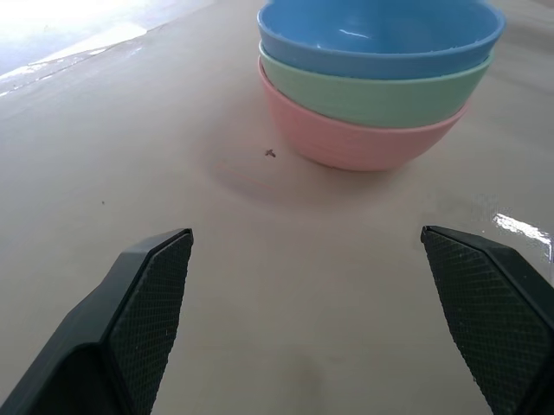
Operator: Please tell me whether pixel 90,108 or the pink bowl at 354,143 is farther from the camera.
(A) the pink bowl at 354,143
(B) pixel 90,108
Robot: B
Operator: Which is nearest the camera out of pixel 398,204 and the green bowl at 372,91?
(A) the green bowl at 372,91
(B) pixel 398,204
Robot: A
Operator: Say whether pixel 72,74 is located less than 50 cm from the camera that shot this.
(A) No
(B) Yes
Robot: B
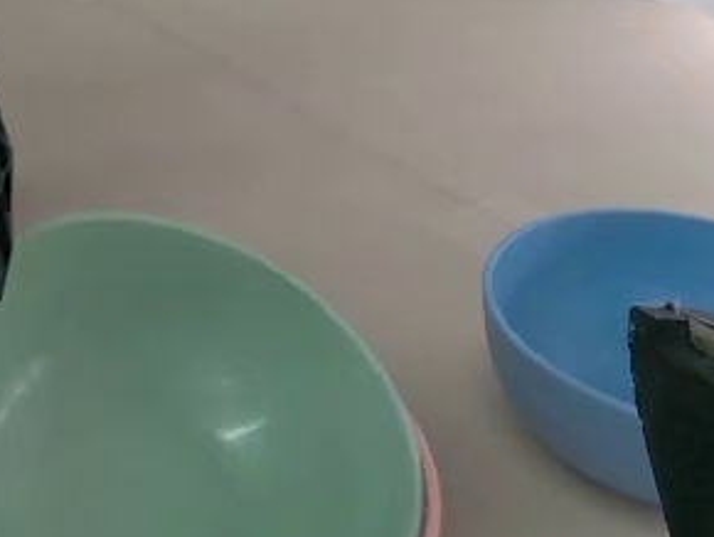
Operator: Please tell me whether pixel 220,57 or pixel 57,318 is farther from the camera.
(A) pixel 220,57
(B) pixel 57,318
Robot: A
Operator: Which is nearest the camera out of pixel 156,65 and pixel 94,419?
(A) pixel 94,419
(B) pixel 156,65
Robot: A
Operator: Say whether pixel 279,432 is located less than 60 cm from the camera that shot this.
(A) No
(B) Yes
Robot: B
